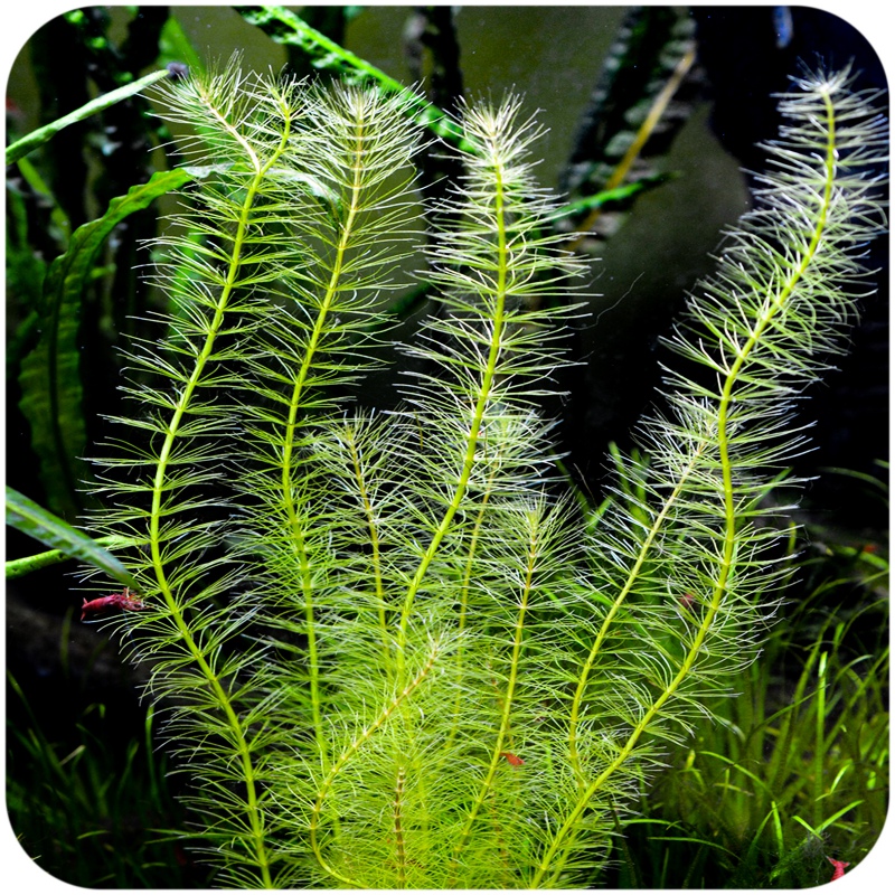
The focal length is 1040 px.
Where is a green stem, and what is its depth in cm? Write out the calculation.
Pixel: (726, 499)
Opposite edges: (553, 879), (827, 96)
Apparent span = √((827 - 553)² + (879 - 96)²) = 830 px
Real span ≈ 23.5 cm
Depth = focal length × real span / apparent span = 1040 × 23.5 / 830 = 29.4 cm
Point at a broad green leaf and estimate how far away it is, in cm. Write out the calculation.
Pixel: (63, 347)
Opposite edges: (53, 508), (130, 189)
Apparent span = √((130 - 53)² + (508 - 189)²) = 328 px
Real span ≈ 10.3 cm
Depth = focal length × real span / apparent span = 1040 × 10.3 / 328 = 32.7 cm
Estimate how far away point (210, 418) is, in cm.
31.8
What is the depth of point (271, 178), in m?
0.301
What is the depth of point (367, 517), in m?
0.319
